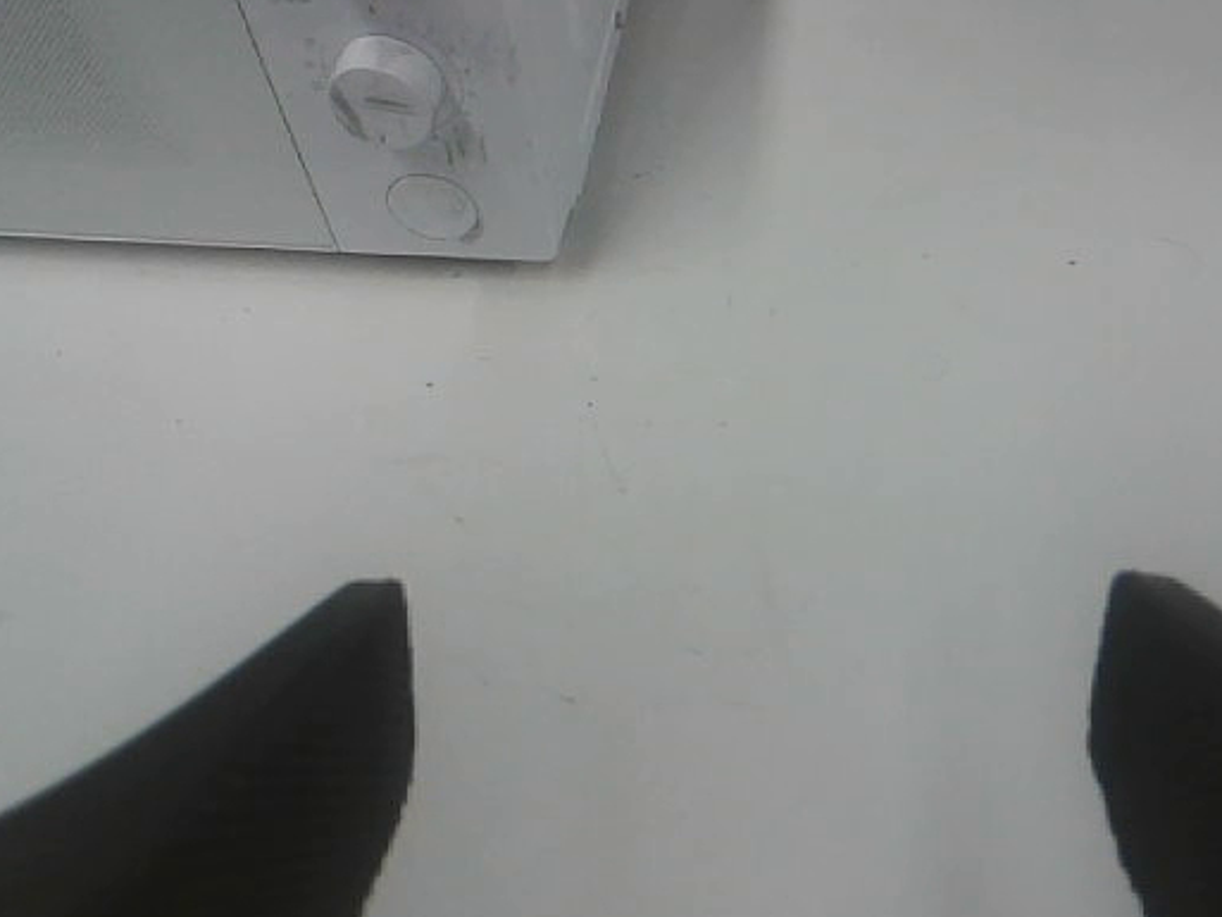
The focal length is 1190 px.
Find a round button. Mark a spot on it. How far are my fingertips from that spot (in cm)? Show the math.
Where the fingertips would meet: pixel (751, 663), depth ≈ 12.0 cm
Round button: pixel (425, 203), depth ≈ 47.2 cm
Ahead = object depth - fingertip depth = 47.2 - 12.0 = 35.2 cm
Right of the fingertips ≈ -12.8 cm
Down from the fingertips ≈ -9.1 cm
Straight-line distance = √(ahead² + right² + down²) = √(35.2² + (-12.8)² + (-9.1)²) = 38.5 cm
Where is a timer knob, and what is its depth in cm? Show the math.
Location: (387, 89)
Opposite edges: (368, 138), (404, 45)
Size in pixels = √((404 - 368)² + (138 - 45)²) = 100 px
Physical size ≈ 3.6 cm
Distance from the camera = focal length · physical size / size in pixels = 1190 · 3.6 / 100 = 42.8 cm
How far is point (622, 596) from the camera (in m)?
0.416
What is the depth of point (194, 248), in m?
0.528
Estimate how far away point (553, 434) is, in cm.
46.1
